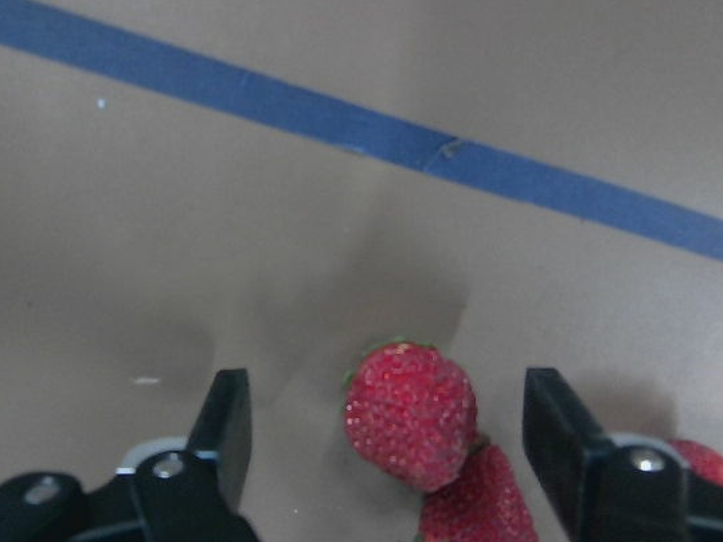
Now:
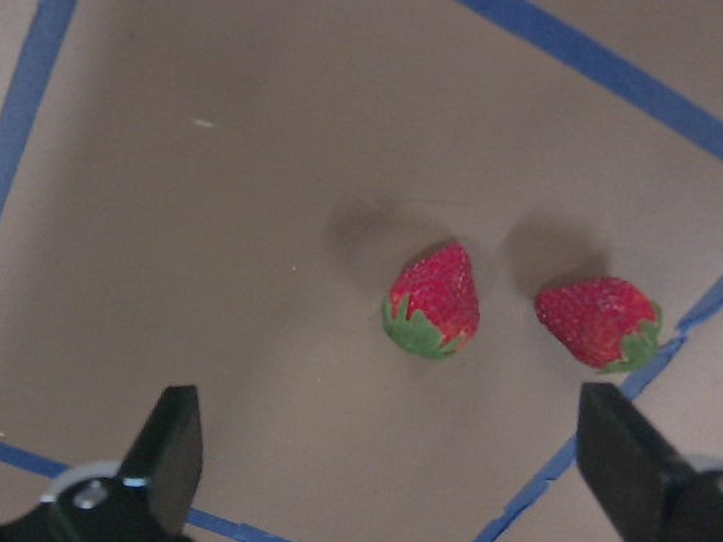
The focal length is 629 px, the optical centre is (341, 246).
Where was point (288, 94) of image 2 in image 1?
[246, 326]
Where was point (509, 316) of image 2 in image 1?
hidden
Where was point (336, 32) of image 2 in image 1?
[292, 244]
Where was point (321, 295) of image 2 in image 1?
[337, 531]
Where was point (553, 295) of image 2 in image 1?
hidden
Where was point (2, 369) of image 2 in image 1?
out of view
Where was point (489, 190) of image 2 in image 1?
[519, 374]
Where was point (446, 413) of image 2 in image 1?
out of view
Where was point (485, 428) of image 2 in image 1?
out of view
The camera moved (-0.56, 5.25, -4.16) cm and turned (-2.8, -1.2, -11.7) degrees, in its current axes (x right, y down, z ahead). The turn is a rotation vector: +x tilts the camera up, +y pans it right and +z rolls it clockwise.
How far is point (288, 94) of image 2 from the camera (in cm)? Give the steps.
Same point in image 1: (246, 326)
Lens distortion: small
Corrected for the turn = (246, 326) rotated by (2.8, 1.2, 11.7) degrees = (249, 276)
Shift in y = 276 − 94 = 182 px
Pixels from centre = 276 − 246 = 30 px
Depth = (focal length × move down − pixels from centre × move ahead) ÷ shift = (629 × 5.25 − 30 × (-4.16)) ÷ 182 = (3302.25 − (-124.8)) ÷ 182 = 3427.05 ÷ 182 = 18.8 cm
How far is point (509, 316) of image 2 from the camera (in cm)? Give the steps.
Same point in image 1: hidden, so can't triangulate
Depth by eye ≈ 22.8 cm
